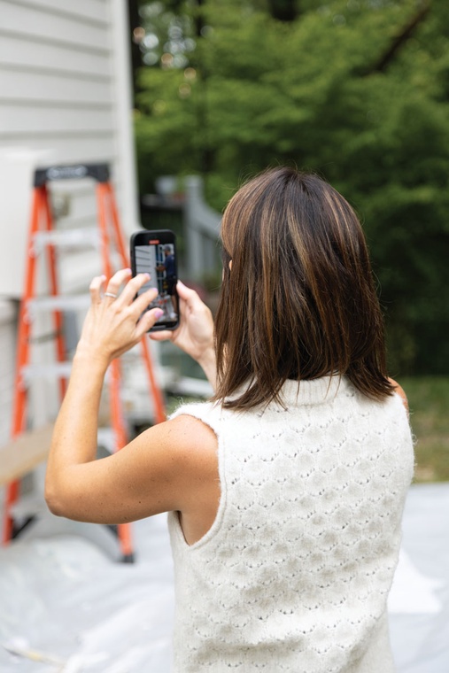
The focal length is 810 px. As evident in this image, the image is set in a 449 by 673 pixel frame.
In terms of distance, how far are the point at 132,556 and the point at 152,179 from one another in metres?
10.8

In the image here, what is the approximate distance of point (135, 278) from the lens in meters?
1.42

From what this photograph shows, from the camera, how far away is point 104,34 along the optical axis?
206 inches

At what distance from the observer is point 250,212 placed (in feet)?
3.74

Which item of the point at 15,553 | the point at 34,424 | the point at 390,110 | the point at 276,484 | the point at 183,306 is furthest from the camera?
the point at 390,110

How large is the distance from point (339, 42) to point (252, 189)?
827 centimetres

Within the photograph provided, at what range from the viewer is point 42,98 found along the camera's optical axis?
432cm

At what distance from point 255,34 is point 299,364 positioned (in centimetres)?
874

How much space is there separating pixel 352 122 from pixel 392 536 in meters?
8.27

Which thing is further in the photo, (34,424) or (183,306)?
(34,424)

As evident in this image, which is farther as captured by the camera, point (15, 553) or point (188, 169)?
point (188, 169)

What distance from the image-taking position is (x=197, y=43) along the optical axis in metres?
9.70

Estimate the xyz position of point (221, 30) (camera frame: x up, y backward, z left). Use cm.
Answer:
(355, -943, 3)

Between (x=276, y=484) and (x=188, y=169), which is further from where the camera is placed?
(x=188, y=169)

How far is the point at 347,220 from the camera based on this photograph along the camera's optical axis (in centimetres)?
116

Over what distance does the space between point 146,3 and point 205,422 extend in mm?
14807

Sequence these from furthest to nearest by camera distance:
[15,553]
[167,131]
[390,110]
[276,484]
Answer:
1. [167,131]
2. [390,110]
3. [15,553]
4. [276,484]

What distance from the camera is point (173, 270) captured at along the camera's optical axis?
1688mm

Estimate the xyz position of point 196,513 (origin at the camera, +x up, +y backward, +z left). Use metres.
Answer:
(-0.25, -1.15, 0.04)

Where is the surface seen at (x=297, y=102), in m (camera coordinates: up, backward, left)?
(2.55, -8.84, -0.79)

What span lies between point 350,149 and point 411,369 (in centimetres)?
325

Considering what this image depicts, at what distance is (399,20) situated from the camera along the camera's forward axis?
9.75 meters

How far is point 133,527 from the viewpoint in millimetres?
3480
